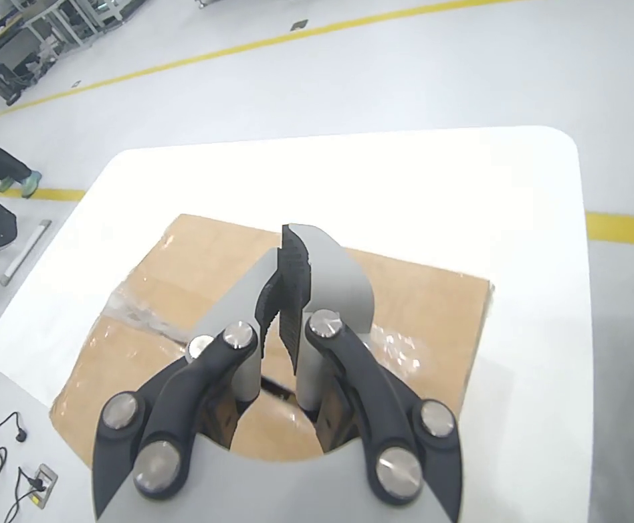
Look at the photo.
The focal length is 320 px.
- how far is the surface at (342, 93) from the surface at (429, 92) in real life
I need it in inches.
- About 17.4 in apart.
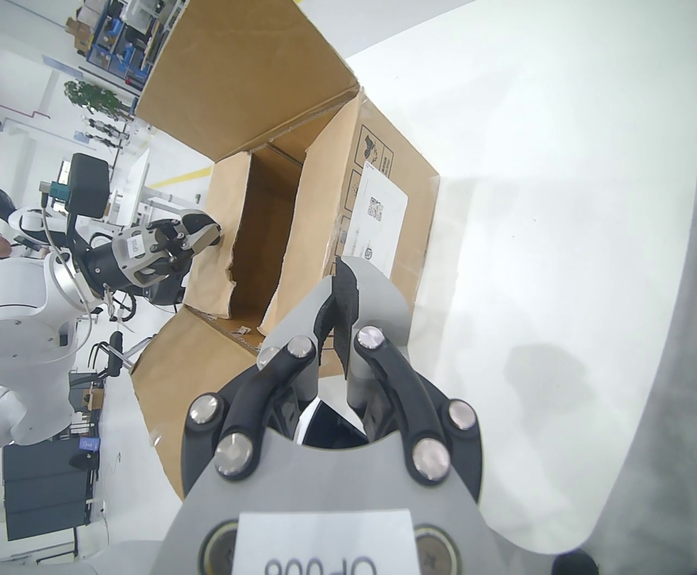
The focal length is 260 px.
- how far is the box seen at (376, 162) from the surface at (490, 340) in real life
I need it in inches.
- About 8.0 in apart.
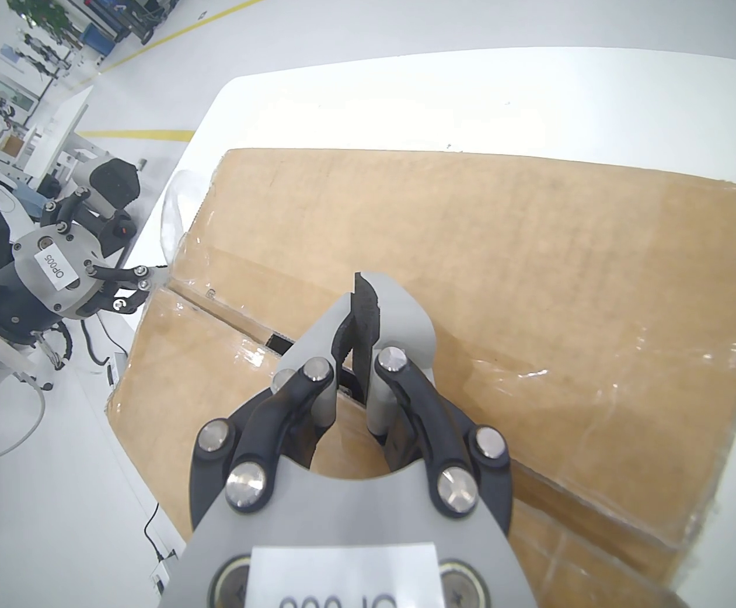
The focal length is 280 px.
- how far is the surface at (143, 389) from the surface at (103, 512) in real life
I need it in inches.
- About 75.1 in apart.
